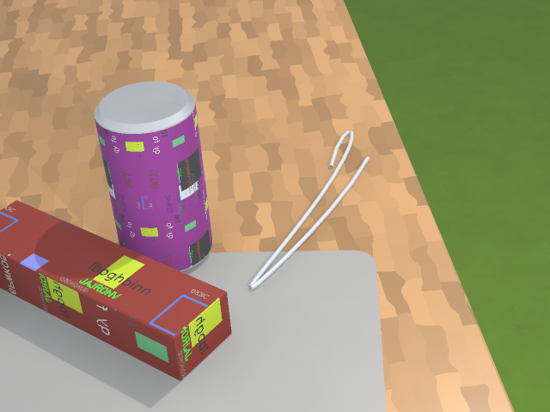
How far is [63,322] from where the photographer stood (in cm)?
61.1

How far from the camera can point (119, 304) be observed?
0.567 metres

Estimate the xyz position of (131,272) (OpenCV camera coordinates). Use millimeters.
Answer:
(-92, 43, 592)

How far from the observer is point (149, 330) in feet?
1.806

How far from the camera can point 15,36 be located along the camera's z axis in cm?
100.7

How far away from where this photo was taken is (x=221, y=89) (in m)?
0.873

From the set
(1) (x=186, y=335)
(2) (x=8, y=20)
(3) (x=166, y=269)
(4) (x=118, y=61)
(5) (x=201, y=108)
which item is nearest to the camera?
(1) (x=186, y=335)

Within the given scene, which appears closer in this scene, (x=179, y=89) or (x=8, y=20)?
(x=179, y=89)

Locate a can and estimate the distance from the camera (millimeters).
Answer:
[155, 172], 593 millimeters

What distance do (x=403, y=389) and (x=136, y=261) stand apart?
19.0 centimetres

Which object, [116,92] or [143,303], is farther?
[116,92]

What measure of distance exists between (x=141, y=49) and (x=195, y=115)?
38.2cm

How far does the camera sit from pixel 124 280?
0.586m

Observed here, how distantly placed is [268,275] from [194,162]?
94 mm

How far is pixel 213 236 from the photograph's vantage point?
0.681 m

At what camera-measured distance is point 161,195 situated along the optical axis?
60.3 cm

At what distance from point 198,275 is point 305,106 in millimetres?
251

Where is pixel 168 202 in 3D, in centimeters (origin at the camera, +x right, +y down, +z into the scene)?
(-7.0, -0.3, 60.8)
